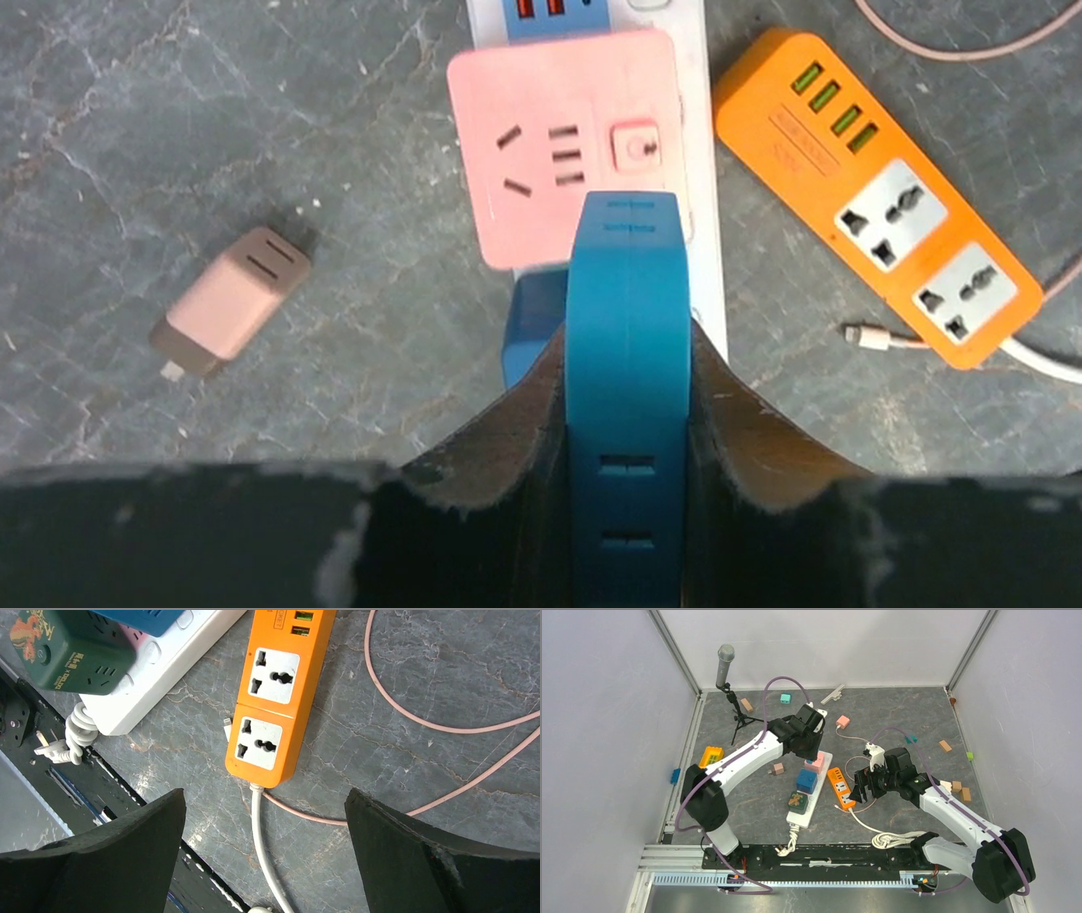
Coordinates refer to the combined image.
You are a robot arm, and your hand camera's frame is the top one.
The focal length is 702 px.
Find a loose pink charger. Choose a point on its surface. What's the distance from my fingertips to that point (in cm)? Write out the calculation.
Where the fingertips would meet: at (629, 333), depth ≈ 14.9 cm
Loose pink charger: at (230, 300), depth ≈ 23.8 cm
Ahead = object depth - fingertip depth = 23.8 - 14.9 = 8.9 cm
Right of the fingertips ≈ -13.8 cm
Down from the fingertips ≈ 0.0 cm
Total distance = √(ahead² + right² + down²) = √(8.9² + (-13.8)² + 0.0²) = 16.4 cm
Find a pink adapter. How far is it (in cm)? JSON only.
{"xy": [565, 147], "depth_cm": 18.5}
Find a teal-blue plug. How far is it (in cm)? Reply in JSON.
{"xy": [630, 276], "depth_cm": 9.3}
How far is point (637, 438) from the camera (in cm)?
9.2
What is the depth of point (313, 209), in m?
0.272
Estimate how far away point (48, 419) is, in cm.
28.8
